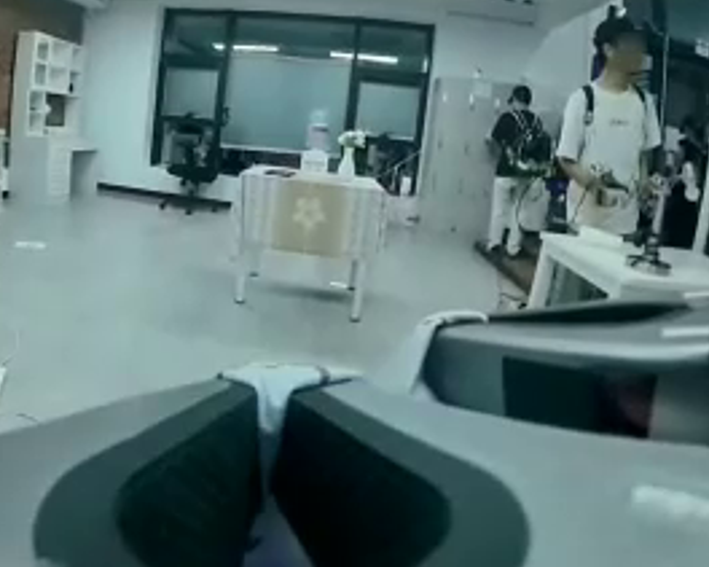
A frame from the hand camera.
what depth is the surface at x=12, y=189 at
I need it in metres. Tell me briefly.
2.75 m from the camera.

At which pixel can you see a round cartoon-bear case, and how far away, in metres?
I can't answer that: there isn't a round cartoon-bear case in the photo.

